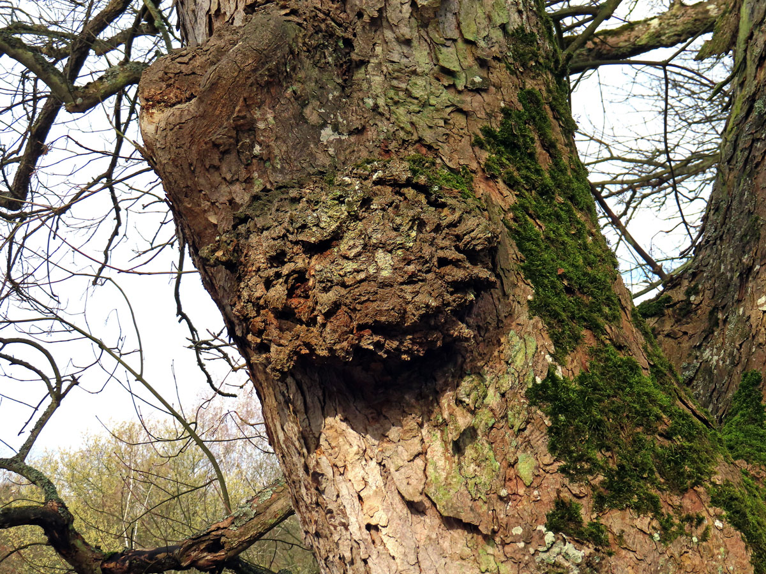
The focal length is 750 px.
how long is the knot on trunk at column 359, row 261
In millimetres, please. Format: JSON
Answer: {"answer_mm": 430}
